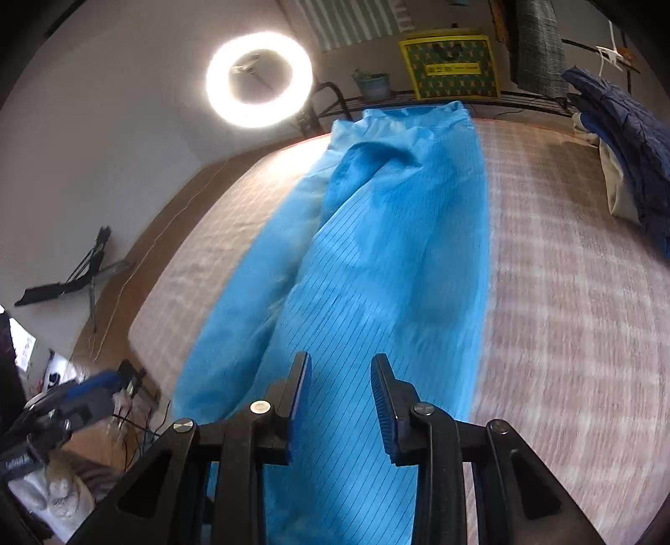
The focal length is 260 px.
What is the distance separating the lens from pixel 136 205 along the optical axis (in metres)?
1.75

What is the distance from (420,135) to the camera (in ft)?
0.99

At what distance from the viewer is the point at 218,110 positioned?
47.9 centimetres

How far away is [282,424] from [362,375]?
0.297 ft

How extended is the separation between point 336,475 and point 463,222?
0.800ft

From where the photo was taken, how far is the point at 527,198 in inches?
9.26

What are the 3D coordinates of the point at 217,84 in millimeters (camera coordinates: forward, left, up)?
(422, 288, 497)

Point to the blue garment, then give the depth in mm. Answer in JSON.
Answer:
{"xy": [377, 251], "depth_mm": 224}

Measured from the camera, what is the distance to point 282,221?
353 mm

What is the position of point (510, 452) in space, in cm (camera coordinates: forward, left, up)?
(5.6, -5.5, -5.1)

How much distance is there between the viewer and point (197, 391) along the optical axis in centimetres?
23.6

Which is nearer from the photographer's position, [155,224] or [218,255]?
[218,255]

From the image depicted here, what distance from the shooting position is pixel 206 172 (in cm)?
209.5

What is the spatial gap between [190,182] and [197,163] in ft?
0.72

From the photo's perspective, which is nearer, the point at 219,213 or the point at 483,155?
the point at 483,155

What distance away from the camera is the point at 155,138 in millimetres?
1676

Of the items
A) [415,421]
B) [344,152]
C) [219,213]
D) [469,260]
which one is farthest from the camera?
[219,213]

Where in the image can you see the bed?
(565, 293)

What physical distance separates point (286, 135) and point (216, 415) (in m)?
1.97
